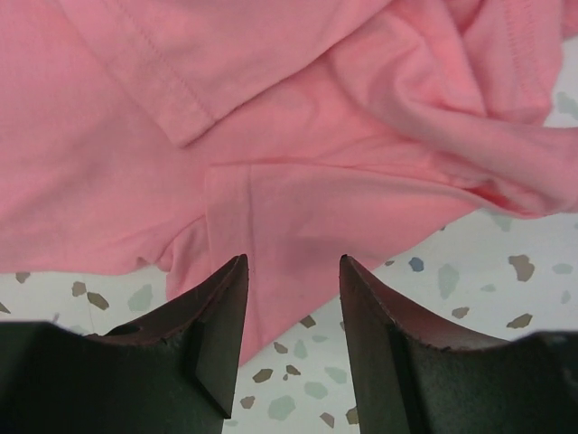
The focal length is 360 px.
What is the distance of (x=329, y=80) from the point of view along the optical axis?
175mm

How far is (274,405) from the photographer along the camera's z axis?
22.9 centimetres

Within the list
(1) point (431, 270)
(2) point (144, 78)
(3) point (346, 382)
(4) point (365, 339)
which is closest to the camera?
(4) point (365, 339)

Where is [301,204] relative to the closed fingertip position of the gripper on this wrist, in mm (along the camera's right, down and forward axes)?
(4, -27, 43)

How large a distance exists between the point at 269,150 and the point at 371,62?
2.59 inches

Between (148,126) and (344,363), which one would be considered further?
(344,363)

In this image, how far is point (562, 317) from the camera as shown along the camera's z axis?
0.213 meters

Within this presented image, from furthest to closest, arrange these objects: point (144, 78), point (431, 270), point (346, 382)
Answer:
point (346, 382)
point (431, 270)
point (144, 78)

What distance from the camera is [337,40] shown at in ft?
0.555

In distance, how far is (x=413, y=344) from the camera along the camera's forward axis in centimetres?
6.1

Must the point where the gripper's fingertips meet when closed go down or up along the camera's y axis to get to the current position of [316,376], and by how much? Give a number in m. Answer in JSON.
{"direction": "down", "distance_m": 0.079}

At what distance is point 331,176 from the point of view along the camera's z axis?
0.188m

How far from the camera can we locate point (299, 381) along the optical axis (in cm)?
22.4

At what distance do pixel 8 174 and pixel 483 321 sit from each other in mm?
281

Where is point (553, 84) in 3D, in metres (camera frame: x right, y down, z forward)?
(0.128, -0.069, 0.175)

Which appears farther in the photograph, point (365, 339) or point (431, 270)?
point (431, 270)

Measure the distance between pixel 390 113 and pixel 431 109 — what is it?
0.75 inches

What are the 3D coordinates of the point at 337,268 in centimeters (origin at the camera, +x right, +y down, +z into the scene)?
(2.3, 2.6, 20.3)

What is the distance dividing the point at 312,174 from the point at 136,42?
0.106m

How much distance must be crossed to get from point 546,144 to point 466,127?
4.0 centimetres

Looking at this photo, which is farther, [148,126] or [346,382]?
[346,382]

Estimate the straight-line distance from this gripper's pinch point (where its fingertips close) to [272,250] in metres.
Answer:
0.051

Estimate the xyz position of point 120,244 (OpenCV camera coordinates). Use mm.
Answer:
(-98, 12, 197)

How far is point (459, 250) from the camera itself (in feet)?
0.657

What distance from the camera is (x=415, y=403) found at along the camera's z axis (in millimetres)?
61

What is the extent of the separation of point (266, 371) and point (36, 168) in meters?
0.174

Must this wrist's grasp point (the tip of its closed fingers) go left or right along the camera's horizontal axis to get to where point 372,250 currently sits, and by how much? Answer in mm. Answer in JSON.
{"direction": "right", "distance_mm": 44}
